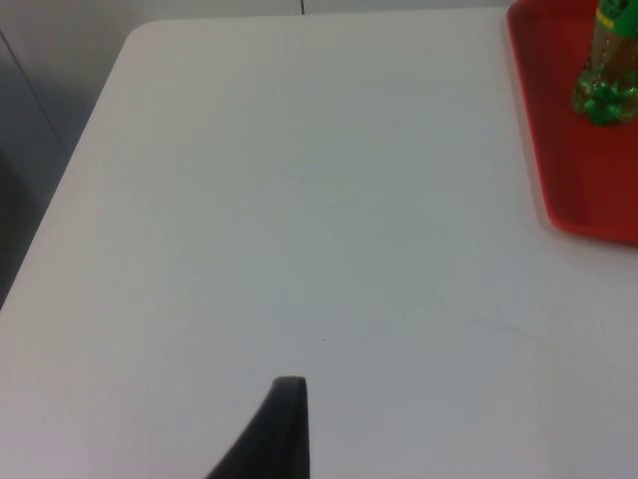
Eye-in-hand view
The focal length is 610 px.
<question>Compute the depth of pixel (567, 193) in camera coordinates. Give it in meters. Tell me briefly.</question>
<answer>Relative to the camera, pixel (567, 193) sits at a depth of 0.524 meters.</answer>
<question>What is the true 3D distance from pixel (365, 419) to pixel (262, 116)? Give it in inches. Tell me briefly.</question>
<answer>The real-world distance between pixel (365, 419) and pixel (262, 116) is approximately 13.4 inches.</answer>
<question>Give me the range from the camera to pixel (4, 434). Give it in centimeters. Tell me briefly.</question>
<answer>Pixel (4, 434) is at a depth of 42.2 centimeters.</answer>
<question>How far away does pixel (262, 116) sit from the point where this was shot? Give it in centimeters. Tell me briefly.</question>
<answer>The depth of pixel (262, 116) is 62.3 centimeters.</answer>
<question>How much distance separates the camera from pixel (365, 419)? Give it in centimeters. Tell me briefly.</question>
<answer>The camera sees pixel (365, 419) at a depth of 41.0 centimeters.</answer>
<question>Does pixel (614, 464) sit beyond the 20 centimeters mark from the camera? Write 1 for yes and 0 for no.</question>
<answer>1</answer>
